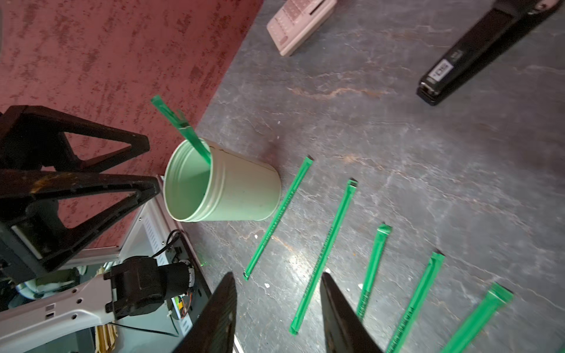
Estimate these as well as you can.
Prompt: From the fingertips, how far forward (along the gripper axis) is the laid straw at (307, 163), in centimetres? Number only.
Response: 24.9

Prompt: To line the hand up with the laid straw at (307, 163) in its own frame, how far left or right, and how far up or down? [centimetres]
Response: 4.6 to the right / 5.1 down

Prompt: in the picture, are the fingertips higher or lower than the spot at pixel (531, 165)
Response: lower

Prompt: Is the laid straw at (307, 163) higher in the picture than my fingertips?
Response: yes

